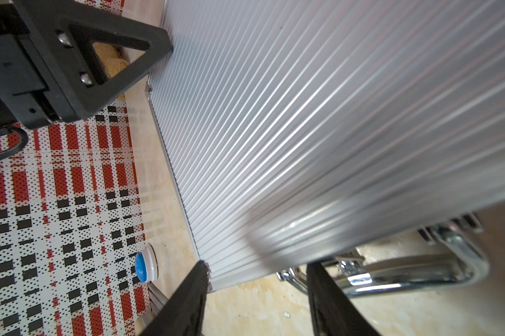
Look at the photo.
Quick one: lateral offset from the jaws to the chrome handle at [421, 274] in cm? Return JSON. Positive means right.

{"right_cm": 8}

